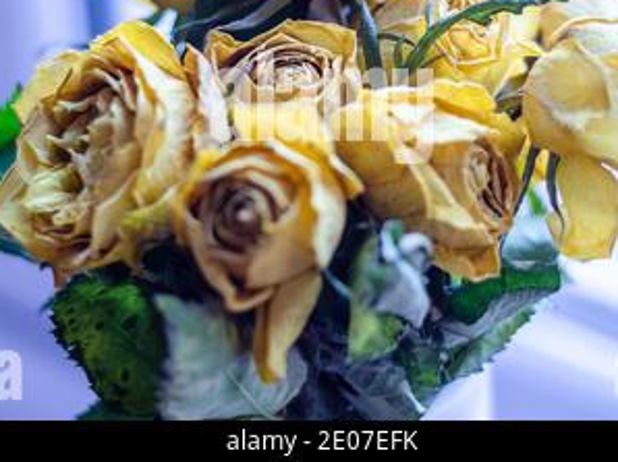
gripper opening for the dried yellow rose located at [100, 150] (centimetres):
4.5
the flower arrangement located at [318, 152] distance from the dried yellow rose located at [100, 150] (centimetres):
5.8
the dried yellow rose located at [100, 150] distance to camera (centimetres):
40.9
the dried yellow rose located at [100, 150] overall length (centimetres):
6.5
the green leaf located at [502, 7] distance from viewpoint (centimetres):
44.0
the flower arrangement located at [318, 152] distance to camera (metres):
0.392
